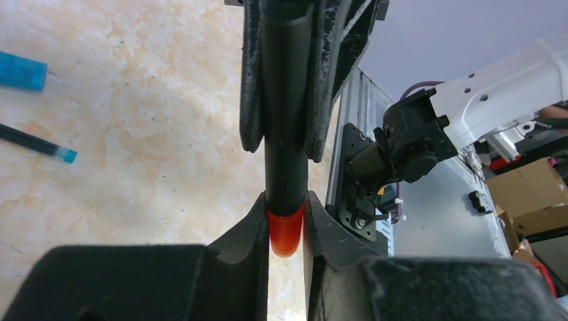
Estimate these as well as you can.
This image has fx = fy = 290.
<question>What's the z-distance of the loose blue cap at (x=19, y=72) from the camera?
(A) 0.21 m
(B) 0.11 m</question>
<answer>A</answer>
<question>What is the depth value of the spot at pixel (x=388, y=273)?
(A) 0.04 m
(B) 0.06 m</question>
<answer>A</answer>
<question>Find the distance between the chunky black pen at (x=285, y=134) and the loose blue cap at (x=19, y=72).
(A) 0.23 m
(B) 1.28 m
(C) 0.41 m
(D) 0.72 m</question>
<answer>A</answer>
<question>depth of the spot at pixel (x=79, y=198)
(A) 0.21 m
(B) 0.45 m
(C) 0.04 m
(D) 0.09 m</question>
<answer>A</answer>
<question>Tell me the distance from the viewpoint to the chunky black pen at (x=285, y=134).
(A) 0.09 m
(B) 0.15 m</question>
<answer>A</answer>
